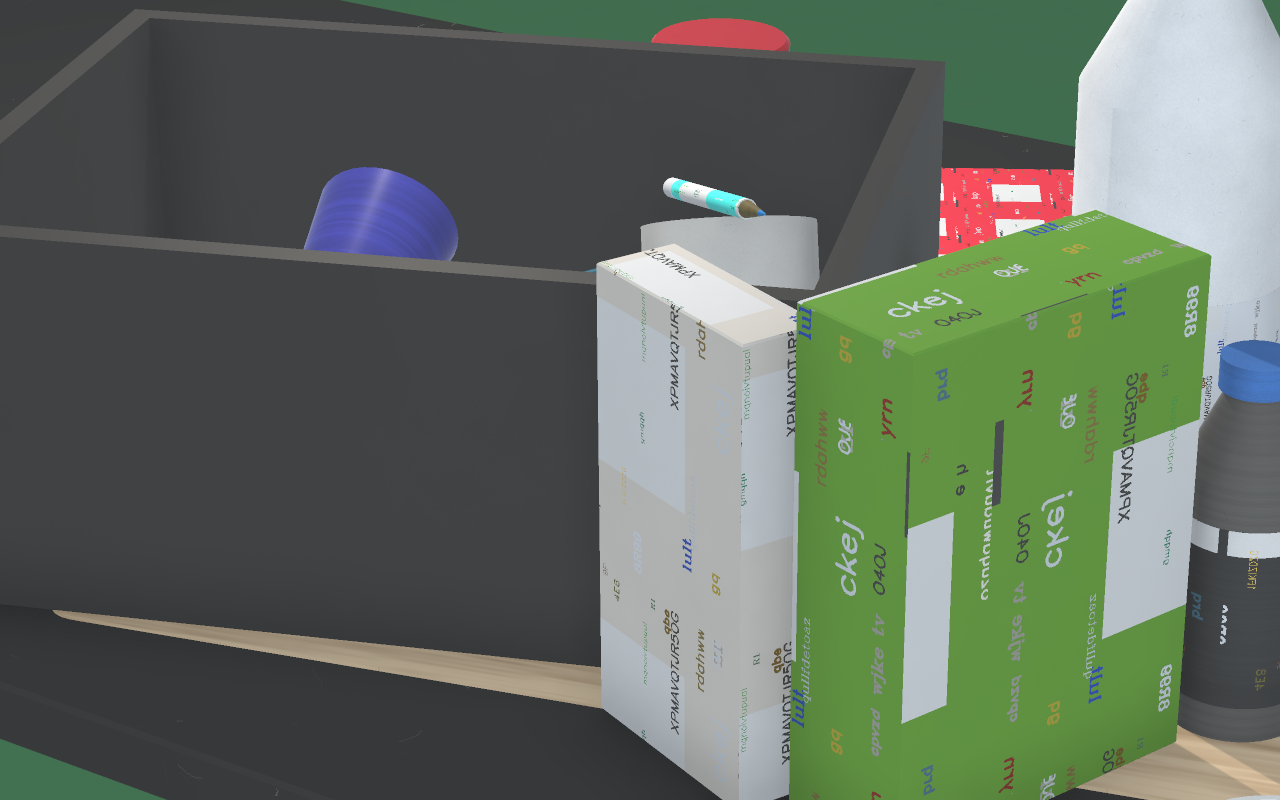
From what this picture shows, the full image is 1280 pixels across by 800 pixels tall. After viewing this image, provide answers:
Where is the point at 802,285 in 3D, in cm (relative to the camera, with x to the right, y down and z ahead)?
(7.4, -5.2, 146.4)

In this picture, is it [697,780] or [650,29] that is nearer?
[697,780]

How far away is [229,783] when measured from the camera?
1.27 meters

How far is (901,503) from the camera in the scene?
44.51 inches

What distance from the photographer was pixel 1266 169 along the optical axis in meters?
1.26

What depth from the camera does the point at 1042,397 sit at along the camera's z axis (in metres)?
1.15

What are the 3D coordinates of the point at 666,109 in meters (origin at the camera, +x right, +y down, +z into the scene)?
(0.013, -0.138, 1.534)

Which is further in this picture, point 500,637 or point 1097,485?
point 500,637

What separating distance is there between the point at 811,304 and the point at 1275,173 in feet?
0.75

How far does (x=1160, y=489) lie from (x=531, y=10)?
132.15 inches

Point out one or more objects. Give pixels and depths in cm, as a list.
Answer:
- box (697,516): 120.0 cm

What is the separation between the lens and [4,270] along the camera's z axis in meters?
1.32

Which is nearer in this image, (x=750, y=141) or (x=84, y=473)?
(x=84, y=473)

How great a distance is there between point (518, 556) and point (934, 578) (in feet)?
0.75

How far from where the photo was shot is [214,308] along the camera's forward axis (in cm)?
130.1

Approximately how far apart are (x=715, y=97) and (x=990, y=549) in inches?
16.66

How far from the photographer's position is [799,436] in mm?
1168

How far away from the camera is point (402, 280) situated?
1.28 m
